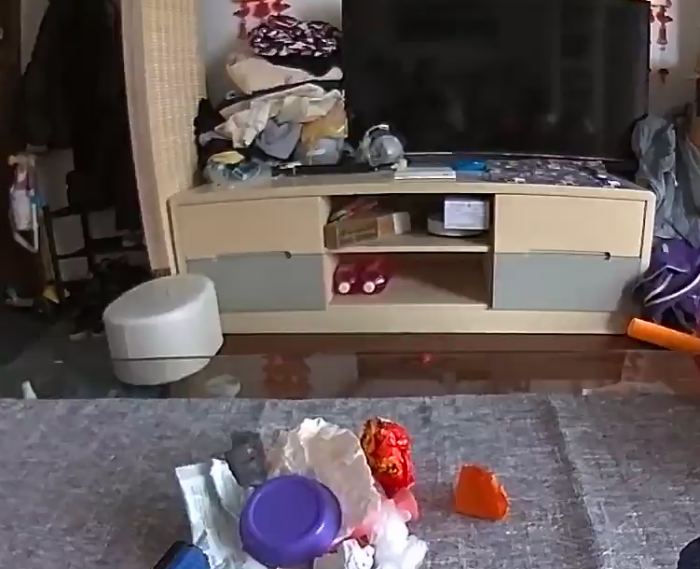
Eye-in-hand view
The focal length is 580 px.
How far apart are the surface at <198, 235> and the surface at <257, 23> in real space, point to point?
It's about 90 centimetres.
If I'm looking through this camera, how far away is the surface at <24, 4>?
About 209 centimetres.
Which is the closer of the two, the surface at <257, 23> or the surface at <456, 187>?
Closer: the surface at <456, 187>
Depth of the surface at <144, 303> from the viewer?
Roughly 151 centimetres.
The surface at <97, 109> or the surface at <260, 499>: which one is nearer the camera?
The surface at <260, 499> sits closer.
